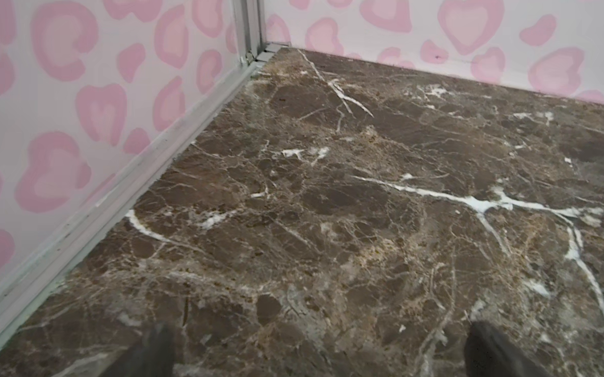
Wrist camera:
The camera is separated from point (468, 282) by twenty-three centimetres.
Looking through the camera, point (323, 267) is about twenty-four centimetres away.
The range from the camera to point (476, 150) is thirty-one centimetres.
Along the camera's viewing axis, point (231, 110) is thirty-six centimetres out.
